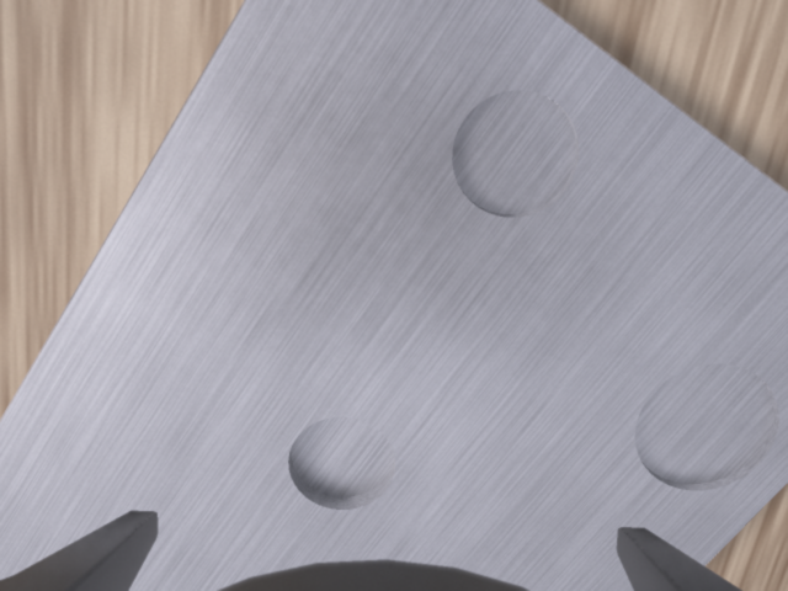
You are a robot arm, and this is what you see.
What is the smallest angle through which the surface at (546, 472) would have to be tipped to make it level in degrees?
0

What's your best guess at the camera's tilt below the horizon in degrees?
70

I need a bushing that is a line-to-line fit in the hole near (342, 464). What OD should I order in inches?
1.1

